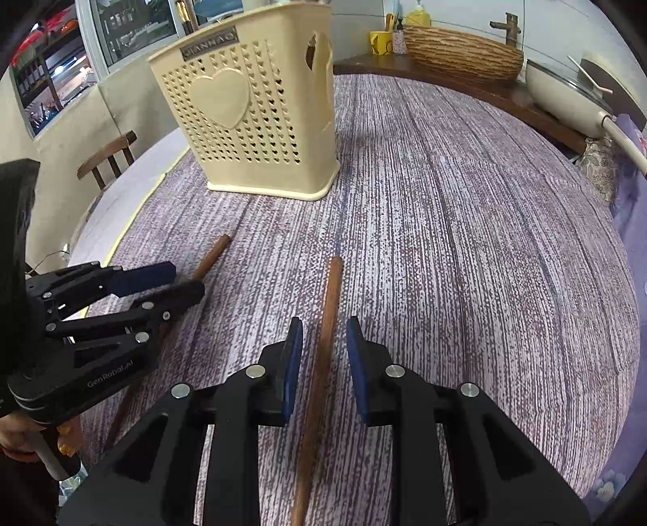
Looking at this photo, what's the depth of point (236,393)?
I'd estimate 0.065 meters.
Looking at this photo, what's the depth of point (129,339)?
I'd estimate 0.080 meters.
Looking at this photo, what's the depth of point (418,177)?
I'd estimate 0.207 meters.
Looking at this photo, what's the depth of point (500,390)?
I'd estimate 0.101 meters.
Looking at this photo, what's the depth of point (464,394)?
I'd estimate 0.063 meters.
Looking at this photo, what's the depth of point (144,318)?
I'd estimate 0.098 meters.
